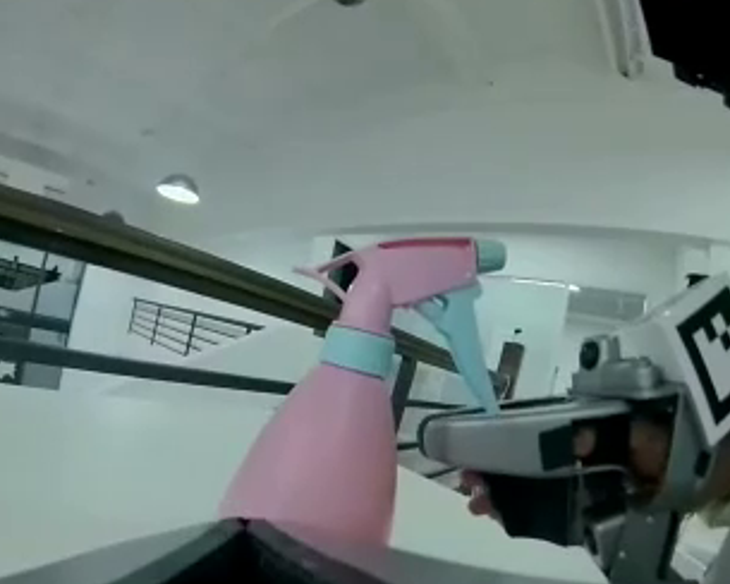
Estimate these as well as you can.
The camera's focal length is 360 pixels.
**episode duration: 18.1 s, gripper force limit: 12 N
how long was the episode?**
18.1 s

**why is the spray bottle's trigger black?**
It isn't black, the trigger is light blue.

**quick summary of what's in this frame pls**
A pink spray bottle with light blue parts stands in front of a grey gripper-like device, in a white room with dark railings and a lit ceiling lamp.

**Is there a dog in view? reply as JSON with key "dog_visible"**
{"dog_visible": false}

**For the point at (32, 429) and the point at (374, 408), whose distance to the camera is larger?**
The point at (32, 429)

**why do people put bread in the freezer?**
Freezing keeps bread from going mouldy, so it lasts much longer.

